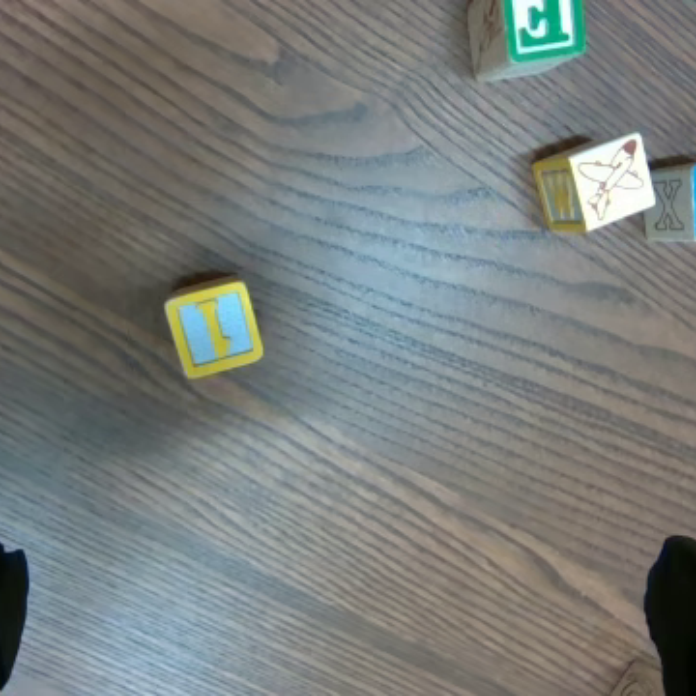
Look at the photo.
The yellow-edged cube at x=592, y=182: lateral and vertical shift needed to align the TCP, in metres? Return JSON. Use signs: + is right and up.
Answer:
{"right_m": 0.11, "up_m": 0.03}
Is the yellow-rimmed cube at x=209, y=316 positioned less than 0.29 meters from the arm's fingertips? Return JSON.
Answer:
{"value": true}
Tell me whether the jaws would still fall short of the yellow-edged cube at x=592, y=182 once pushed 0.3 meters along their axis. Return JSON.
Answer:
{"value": false}
